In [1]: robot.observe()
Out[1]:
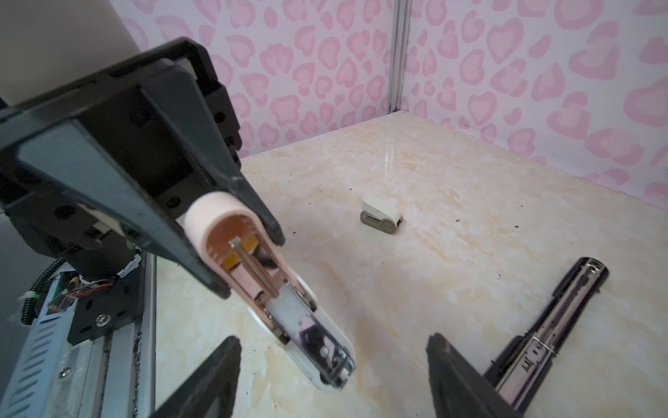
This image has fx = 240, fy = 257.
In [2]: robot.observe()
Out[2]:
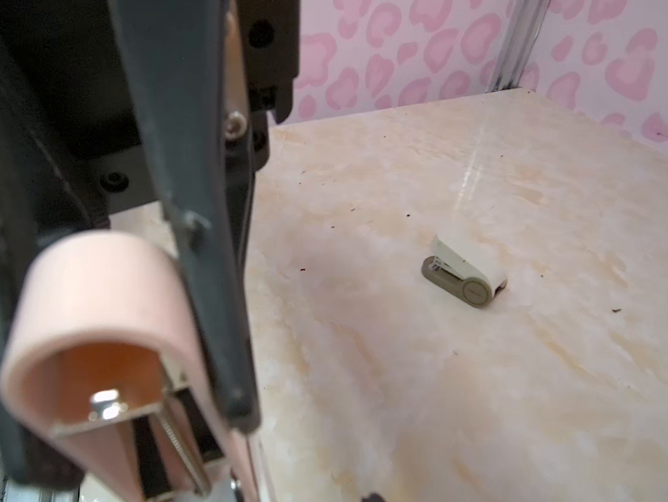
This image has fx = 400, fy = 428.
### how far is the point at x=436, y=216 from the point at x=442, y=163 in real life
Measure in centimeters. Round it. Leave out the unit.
12

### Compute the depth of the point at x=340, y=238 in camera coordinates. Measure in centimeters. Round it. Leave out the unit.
42

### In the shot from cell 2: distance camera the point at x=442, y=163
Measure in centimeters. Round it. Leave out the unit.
56

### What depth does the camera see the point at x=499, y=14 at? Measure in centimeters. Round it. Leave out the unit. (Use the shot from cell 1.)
51

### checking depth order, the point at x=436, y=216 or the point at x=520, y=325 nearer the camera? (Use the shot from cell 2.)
point at x=520, y=325

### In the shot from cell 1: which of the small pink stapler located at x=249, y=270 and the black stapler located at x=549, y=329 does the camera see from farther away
black stapler

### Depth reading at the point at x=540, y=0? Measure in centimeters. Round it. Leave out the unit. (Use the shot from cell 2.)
76

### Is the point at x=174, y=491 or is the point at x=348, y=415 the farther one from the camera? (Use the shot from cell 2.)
point at x=348, y=415

